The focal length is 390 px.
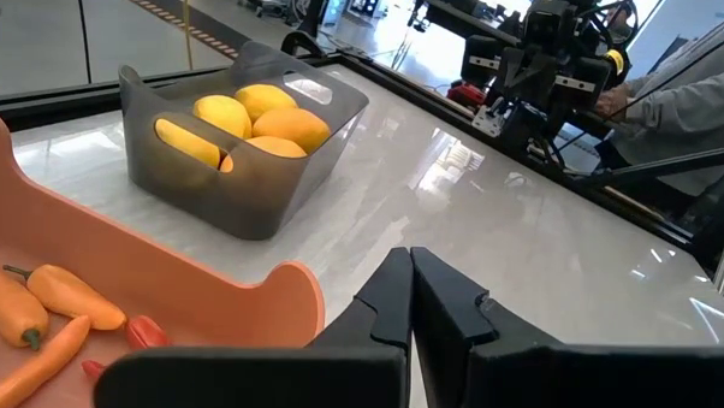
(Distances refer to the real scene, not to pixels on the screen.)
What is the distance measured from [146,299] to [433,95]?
672 mm

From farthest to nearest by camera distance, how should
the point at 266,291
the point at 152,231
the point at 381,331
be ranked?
the point at 152,231 → the point at 266,291 → the point at 381,331

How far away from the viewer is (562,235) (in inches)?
19.93

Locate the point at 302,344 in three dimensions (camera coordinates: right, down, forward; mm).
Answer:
(-24, 57, 158)

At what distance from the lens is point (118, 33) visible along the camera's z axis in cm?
273.0

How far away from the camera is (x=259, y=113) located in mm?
379

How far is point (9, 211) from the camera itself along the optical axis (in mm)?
198

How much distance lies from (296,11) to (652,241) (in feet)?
16.577

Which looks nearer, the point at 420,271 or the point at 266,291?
the point at 420,271

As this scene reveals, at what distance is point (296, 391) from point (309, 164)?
0.790 ft

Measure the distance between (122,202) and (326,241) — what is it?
0.150m

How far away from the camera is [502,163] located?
644mm

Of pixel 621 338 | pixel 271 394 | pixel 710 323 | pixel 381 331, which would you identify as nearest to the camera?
pixel 271 394

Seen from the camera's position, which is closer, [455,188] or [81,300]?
[81,300]

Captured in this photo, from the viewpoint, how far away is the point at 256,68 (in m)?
0.407

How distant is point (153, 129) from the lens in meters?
0.255

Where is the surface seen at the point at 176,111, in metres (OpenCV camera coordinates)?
(-0.115, -0.057, 0.242)

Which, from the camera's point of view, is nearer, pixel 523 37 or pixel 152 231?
pixel 152 231

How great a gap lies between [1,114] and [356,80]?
0.519 metres

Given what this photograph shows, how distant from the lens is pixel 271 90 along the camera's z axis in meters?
0.393

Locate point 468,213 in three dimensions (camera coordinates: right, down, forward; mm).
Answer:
(125, 11, 455)

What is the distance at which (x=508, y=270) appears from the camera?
1.277ft

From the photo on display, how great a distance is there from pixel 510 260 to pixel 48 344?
37.5 cm
